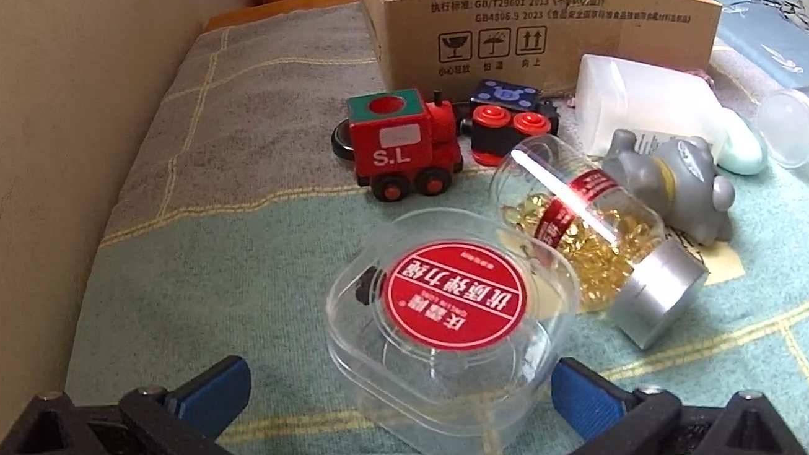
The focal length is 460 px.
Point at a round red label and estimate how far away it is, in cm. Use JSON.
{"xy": [453, 295], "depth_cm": 13.9}
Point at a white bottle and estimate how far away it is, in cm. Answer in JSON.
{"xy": [656, 103], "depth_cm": 21.2}
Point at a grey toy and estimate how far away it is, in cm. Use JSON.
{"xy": [677, 181], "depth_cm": 18.2}
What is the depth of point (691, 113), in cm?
21.0
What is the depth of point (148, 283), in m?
0.21
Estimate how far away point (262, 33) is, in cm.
39.3
